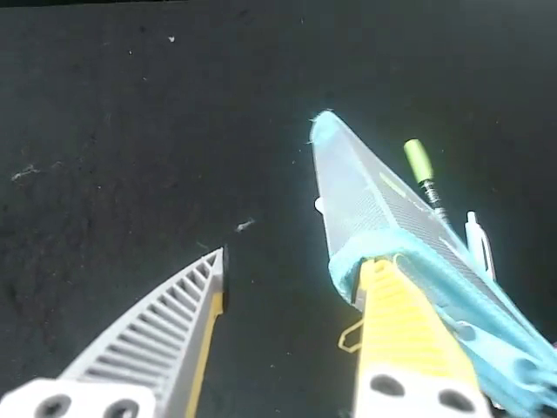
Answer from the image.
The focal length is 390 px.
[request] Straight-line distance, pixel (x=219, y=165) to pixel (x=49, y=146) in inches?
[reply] 7.2
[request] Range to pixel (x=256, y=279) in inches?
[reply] 13.2
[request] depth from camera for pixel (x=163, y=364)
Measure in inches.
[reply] 3.3
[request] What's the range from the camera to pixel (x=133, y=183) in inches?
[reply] 15.2
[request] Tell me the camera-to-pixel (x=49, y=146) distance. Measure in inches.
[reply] 16.3
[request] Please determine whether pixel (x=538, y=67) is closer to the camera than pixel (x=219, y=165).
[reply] No.
